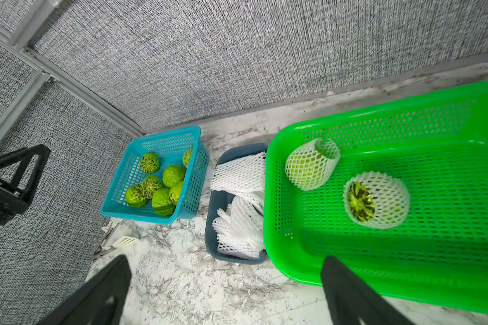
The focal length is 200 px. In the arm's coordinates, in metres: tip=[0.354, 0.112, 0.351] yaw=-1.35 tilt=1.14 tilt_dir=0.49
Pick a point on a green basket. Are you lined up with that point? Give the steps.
Green basket: at (439, 140)
Going straight down, the gripper lands at: (326, 294)
Error right in the image ~ 0.237 m
Error up in the image ~ 0.205 m
Image right, in the arm's axes = (cos(yaw), sin(yaw)) = (cos(-1.35), sin(-1.35)) = (0.219, -0.976)
Image up, in the arm's axes = (-sin(yaw), cos(yaw)) = (0.976, 0.219)
Move = error right * image right + error up * image up = 0.237 * (0.219, -0.976) + 0.205 * (0.976, 0.219) = (0.252, -0.186) m
Goal = tip + move = (0.354, 0.112) + (0.252, -0.186) = (0.606, -0.074) m
Length of the move = sqrt(0.252**2 + (-0.186)**2) = 0.313 m
Lined up (within 0.02 m)? 0.313 >= 0.02, so no
